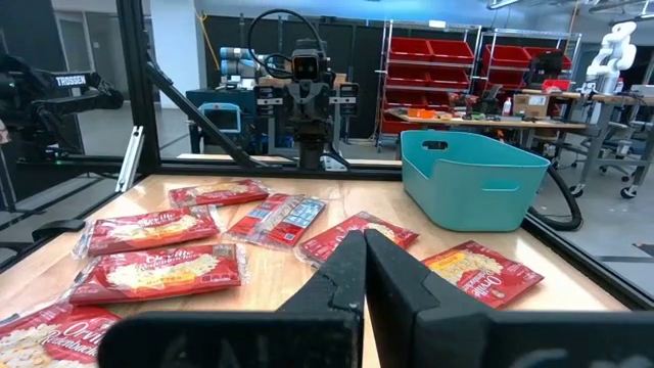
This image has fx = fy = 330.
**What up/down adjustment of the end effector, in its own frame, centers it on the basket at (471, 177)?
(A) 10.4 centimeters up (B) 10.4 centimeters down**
(B)

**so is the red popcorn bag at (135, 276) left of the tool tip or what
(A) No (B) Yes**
(B)

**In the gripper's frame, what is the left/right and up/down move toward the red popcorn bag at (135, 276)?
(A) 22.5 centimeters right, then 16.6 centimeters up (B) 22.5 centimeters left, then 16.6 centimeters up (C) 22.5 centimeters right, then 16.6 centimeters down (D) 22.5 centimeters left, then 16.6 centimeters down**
(D)

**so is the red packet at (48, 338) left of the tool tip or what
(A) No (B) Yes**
(B)

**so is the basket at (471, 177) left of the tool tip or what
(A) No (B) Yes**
(A)

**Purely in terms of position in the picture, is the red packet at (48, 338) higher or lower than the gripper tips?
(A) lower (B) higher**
(A)

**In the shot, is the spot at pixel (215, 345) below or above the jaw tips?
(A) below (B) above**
(A)

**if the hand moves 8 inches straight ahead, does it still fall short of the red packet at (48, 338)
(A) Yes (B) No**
(B)

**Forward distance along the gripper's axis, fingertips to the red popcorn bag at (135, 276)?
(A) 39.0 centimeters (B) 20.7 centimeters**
(B)

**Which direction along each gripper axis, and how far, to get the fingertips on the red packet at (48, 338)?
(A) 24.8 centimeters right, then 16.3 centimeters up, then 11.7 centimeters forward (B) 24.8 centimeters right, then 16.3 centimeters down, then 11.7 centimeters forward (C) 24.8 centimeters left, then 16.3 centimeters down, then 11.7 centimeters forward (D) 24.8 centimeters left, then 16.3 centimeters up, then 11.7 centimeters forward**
(C)

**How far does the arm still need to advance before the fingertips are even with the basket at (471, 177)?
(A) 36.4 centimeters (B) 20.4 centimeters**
(A)

